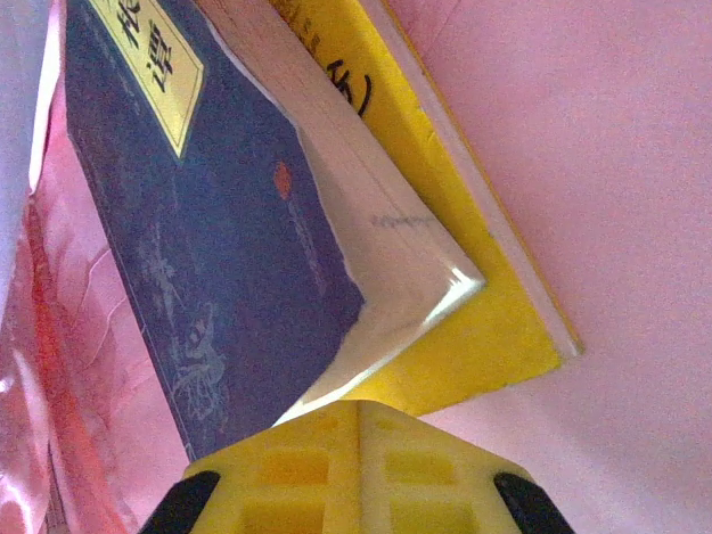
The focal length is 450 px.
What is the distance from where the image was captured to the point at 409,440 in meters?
0.07

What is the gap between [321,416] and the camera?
0.272 feet

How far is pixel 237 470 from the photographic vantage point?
0.07 metres

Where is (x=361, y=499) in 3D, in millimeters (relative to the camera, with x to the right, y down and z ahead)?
(1, 30, 58)

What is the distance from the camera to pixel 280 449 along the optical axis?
7.2 cm

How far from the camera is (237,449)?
0.07 m

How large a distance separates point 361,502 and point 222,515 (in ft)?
0.06

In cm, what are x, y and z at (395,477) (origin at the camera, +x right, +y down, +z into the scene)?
(0.6, 3.4, 7.3)

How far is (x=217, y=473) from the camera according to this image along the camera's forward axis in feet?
0.21

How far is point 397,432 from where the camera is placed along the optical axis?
7.8cm

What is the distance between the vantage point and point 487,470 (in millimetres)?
65

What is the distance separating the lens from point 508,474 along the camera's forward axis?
6.4 cm

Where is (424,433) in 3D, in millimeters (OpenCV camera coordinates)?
(12, 28, 77)
